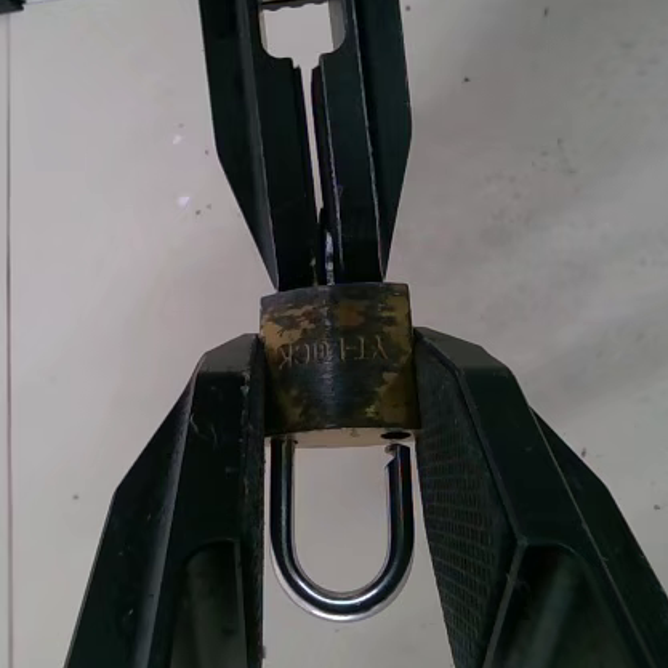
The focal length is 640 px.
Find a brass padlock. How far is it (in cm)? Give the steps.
Pixel: (337, 370)
Edge pixels: (266, 362), (411, 355)
Apparent size = √((411 − 266)² + (362 − 355)²) = 145 px
True size ≈ 2.1 cm
Depth = focal length × true size ÷ apparent size = 640 × 2.1 ÷ 145 = 9.3 cm
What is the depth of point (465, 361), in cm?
8.1
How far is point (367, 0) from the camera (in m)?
0.097
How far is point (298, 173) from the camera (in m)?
0.099
